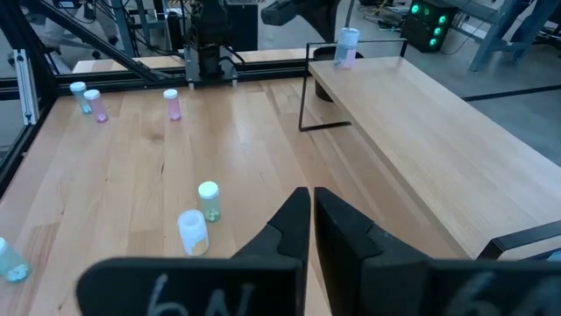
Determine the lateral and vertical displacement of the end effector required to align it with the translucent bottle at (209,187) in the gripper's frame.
111 mm to the left, 120 mm down

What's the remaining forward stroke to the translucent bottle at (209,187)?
253 mm

